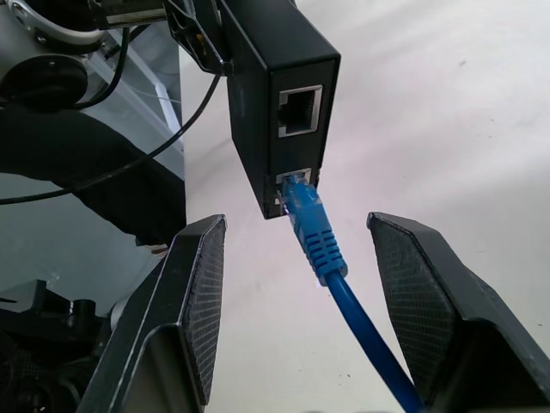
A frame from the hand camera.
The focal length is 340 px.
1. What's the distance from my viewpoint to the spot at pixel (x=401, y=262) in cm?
8.1 centimeters.
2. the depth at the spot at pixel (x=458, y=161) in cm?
It's roughly 20.6 centimeters from the lens.
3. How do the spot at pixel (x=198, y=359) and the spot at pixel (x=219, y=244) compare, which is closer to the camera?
The spot at pixel (x=198, y=359) is nearer.
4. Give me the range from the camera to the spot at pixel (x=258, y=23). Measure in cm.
Depth: 8.1 centimeters.
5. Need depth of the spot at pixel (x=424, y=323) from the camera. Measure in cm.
6.8 centimeters.
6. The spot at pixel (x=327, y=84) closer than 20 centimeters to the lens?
Yes.
